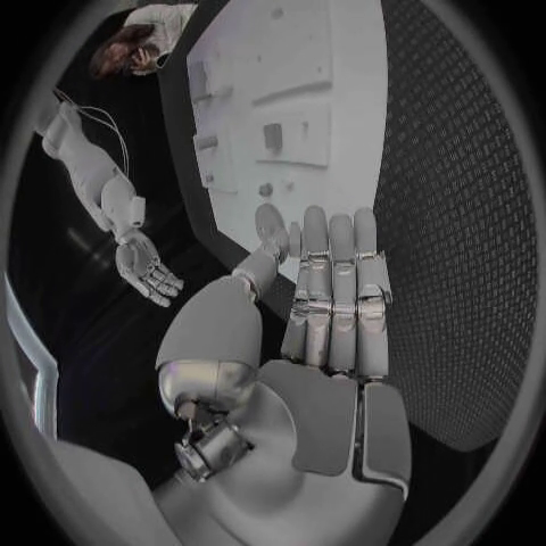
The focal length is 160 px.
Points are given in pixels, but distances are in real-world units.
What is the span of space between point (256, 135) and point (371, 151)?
0.15 metres

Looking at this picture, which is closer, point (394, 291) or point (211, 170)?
point (394, 291)

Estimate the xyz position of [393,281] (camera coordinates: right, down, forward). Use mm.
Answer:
(136, 8, 149)

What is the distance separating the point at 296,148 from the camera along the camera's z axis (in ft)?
0.50

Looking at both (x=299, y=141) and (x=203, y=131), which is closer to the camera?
(x=299, y=141)

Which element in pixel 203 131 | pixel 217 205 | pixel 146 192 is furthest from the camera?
pixel 146 192

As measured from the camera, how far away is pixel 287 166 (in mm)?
179

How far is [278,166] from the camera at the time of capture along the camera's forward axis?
0.618 feet

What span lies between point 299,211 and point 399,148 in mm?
134

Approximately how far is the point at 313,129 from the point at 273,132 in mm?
43

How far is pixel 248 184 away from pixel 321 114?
0.16 meters

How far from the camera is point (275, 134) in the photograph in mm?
149

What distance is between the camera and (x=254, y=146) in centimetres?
19.5

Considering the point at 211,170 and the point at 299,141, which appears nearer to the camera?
the point at 299,141

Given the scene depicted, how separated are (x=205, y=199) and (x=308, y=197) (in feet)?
1.23

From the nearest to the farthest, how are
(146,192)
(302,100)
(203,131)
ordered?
(302,100) < (203,131) < (146,192)

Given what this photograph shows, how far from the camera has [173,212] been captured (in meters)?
1.11

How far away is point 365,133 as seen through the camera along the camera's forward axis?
102mm

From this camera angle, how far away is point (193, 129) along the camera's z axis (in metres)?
0.29

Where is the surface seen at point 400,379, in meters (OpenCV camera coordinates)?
(0.209, 0.142, 0.185)

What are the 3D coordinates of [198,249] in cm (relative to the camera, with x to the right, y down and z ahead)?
(-69.5, -17.2, 130.5)

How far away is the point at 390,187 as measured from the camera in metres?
0.11

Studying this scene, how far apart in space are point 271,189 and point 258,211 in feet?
0.13
